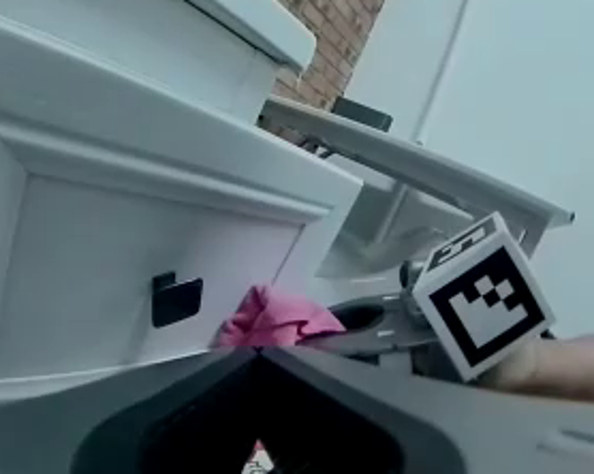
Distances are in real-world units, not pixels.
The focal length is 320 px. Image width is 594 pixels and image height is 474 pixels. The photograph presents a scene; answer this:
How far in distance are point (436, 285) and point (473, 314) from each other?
2.6 centimetres

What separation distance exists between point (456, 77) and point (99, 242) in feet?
4.166

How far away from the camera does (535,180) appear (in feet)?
3.051

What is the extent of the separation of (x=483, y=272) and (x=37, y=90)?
22.2 centimetres

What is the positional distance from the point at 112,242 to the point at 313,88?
1.155 meters

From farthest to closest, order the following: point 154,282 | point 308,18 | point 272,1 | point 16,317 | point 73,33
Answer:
point 308,18
point 272,1
point 73,33
point 154,282
point 16,317

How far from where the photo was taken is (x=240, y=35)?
0.329 m

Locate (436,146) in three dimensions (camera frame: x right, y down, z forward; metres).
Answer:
(0.503, -0.307, 1.091)

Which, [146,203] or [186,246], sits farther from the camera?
[186,246]

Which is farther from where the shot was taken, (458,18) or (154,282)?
(458,18)

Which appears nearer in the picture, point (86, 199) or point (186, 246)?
point (86, 199)

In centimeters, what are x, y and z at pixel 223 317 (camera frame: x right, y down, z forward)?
(-5.5, 6.3, 24.6)

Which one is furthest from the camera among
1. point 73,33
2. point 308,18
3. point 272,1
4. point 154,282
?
point 308,18

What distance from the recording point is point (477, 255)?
17.5cm

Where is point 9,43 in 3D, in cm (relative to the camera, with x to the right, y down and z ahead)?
(-8.7, -5.7, 6.3)

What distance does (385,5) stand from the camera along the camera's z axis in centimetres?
116.9

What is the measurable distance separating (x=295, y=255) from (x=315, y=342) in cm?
7.4

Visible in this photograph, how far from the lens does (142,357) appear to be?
0.659 feet

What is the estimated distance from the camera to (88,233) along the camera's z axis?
5.08 inches

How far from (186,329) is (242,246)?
7.3 centimetres

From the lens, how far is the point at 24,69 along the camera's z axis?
0.234ft

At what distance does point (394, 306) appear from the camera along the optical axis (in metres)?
0.254

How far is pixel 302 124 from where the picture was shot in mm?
724
